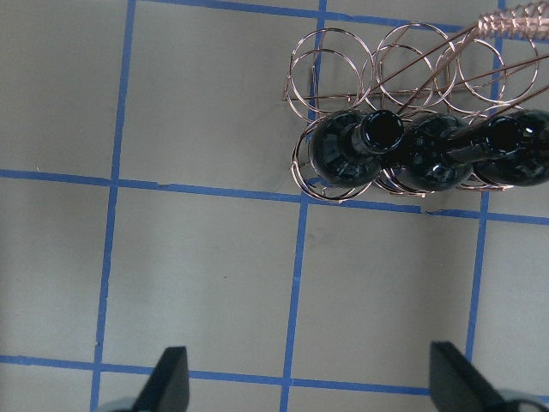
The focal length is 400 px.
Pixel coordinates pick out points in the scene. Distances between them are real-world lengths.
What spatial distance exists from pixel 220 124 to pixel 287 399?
0.369 m

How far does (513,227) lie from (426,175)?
0.831 feet

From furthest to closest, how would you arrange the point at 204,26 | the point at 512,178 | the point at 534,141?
the point at 204,26, the point at 512,178, the point at 534,141

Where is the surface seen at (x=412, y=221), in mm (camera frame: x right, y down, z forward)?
(174, 23, 520)

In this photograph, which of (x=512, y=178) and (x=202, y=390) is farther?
(x=202, y=390)

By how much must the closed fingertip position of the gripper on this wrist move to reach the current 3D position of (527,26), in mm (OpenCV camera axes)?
(114, -150, 39)

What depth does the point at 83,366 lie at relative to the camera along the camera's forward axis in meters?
0.511

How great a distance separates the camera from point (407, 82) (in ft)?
1.692

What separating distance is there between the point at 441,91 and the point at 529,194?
18.1 centimetres

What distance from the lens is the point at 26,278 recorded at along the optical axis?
506 mm

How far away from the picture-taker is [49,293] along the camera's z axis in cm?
50.7

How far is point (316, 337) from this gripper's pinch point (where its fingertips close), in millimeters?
380

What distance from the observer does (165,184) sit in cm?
50.9

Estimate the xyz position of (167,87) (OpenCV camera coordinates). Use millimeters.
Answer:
(-143, -148, 506)

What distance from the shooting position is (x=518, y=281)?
0.526 m

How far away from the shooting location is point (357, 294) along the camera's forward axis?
52.0cm

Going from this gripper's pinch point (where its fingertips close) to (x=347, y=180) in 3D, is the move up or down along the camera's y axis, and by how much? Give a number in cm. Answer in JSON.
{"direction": "up", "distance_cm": 8.0}

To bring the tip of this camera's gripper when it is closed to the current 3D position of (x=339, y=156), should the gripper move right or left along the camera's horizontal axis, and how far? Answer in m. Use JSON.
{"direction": "right", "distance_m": 0.041}

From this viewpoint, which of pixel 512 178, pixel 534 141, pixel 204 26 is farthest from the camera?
pixel 204 26

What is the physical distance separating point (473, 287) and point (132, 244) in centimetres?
45.0

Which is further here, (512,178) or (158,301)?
(158,301)

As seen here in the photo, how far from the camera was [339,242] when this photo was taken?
518 mm

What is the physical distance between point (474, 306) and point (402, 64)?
0.333 m

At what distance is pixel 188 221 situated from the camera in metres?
0.511

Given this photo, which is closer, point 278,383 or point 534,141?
point 534,141

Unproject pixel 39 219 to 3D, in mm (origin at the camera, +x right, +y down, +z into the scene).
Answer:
(-307, 20, 505)
